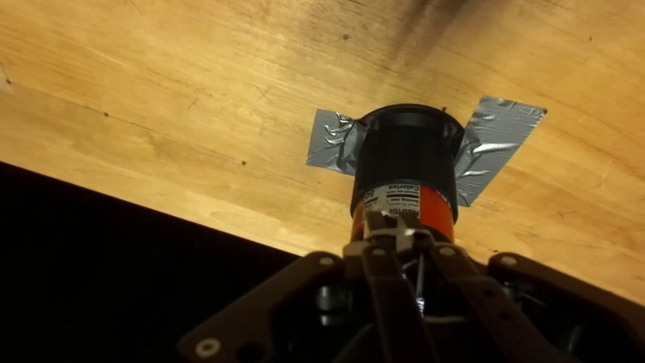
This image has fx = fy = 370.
**Question:** Depth reading at the spot at <626, 60>? Answer in inches.
**Answer:** about 9.3 inches

**Question:** In this image, is the spot at <566, 219> over 20 inches away from the camera? Reply YES or NO.
**Answer:** NO

**Question:** please estimate depth for the black holder at <407, 156>
Answer in inches.
**Answer:** about 10.3 inches

**Question:** How far away does the spot at <576, 156> sit from the point where this was shot? Answer in inches.
**Answer:** about 11.8 inches

**Question:** If I drew a straight line from the spot at <626, 60> to the black holder at <407, 156>, how long would it be? Answer in inches.
**Answer:** about 5.8 inches

**Question:** Give me the depth of the spot at <119, 57>. Answer in inches.
**Answer:** about 11.5 inches

**Question:** What depth does the camera see the spot at <473, 32> at? Answer in inches.
**Answer:** about 9.3 inches

**Question:** What is the distance between the camera and the spot at <575, 167>? Answer in inches.
**Answer:** about 12.2 inches

